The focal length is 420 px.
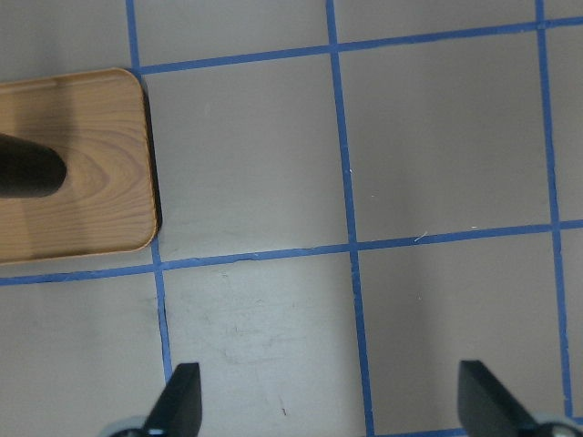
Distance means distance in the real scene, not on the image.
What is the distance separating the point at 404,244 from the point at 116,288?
0.36 metres

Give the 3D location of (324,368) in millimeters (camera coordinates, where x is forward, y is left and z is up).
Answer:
(518, -36, -185)

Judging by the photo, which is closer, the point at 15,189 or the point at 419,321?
the point at 15,189

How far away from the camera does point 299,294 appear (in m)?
0.52

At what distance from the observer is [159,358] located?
52.4 centimetres

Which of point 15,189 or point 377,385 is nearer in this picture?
point 15,189

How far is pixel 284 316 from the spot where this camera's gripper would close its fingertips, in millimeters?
363

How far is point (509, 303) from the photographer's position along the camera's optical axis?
0.51 m

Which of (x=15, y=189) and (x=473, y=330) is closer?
(x=15, y=189)

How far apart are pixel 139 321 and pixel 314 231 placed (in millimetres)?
245

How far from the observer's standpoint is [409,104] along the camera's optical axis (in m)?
0.50

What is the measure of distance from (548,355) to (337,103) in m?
0.40

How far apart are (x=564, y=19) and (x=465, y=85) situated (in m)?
0.14

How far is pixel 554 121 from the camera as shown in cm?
49.8

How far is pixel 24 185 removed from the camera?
447mm

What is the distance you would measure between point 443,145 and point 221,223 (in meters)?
0.28

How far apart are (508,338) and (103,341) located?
0.50 metres

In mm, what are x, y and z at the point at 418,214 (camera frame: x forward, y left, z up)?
(508, -148, 4)

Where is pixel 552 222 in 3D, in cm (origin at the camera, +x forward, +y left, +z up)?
(50.2, -30.7, -0.6)

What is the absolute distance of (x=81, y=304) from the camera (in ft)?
1.72

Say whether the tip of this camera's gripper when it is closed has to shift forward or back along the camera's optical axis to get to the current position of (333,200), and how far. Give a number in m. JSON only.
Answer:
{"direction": "forward", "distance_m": 0.350}

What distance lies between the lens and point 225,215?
51.6 cm

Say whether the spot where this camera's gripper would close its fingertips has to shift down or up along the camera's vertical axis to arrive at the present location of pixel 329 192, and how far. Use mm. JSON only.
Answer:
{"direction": "up", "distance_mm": 89}

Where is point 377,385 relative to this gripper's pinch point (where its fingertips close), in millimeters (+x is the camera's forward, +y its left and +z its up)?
(356, -89, -147)

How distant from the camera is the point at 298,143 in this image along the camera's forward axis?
51.0 cm
